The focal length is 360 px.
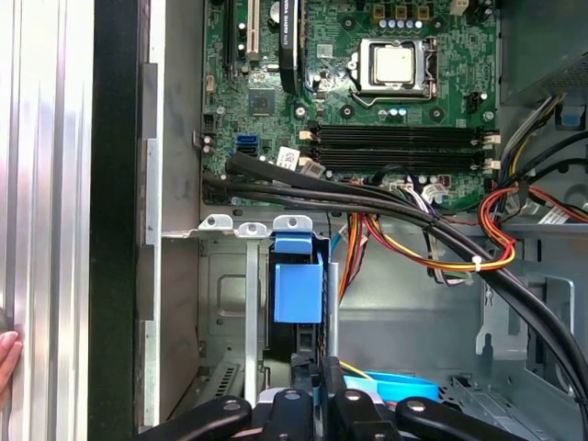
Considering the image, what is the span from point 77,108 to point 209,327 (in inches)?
8.87

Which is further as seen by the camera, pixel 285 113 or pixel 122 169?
pixel 285 113

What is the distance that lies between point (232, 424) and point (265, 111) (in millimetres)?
255

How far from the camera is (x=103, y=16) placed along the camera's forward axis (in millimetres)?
145

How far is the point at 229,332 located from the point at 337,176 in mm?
162

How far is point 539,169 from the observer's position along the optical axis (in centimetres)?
31.3

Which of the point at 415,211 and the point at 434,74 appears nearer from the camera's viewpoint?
the point at 415,211

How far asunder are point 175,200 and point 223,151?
0.08 m

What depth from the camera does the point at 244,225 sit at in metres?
0.16

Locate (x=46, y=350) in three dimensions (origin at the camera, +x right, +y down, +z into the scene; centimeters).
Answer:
(-21.8, 11.0, 31.6)

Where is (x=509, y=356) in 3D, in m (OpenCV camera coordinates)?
(0.156, 0.095, 0.260)

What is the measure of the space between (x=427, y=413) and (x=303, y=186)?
0.16m

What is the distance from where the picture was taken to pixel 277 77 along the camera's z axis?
306 millimetres

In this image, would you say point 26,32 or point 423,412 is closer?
point 423,412

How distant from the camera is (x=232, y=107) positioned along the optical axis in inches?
12.00

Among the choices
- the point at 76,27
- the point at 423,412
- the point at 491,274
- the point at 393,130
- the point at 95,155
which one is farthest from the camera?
the point at 76,27

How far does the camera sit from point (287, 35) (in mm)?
237

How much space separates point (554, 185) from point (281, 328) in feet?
0.94

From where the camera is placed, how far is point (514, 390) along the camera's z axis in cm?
27.7

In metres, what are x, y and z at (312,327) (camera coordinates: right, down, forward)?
(0.008, 0.046, 0.164)

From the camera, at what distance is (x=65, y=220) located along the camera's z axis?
31.7 cm

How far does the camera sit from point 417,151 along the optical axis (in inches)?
11.79

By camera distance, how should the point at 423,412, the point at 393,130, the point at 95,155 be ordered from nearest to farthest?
1. the point at 423,412
2. the point at 95,155
3. the point at 393,130
